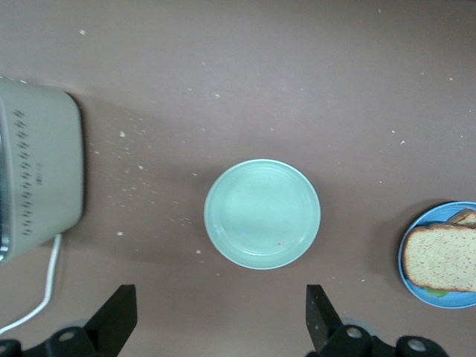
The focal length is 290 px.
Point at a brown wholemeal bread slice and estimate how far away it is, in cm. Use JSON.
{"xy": [439, 260], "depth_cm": 46.5}
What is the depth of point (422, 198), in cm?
50.3
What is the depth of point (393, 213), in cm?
51.1
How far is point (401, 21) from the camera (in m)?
0.454
